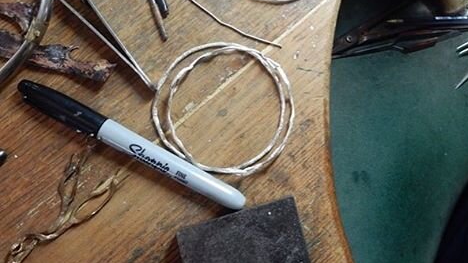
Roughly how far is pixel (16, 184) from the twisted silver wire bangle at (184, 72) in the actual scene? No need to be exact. 11 centimeters
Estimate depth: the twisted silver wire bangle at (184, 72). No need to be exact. 58 centimeters
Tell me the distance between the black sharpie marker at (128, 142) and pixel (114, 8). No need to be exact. 8 centimeters
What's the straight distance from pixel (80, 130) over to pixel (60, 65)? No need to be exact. 4 centimeters
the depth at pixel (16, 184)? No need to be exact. 57 centimeters
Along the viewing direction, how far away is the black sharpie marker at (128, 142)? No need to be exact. 56 centimeters
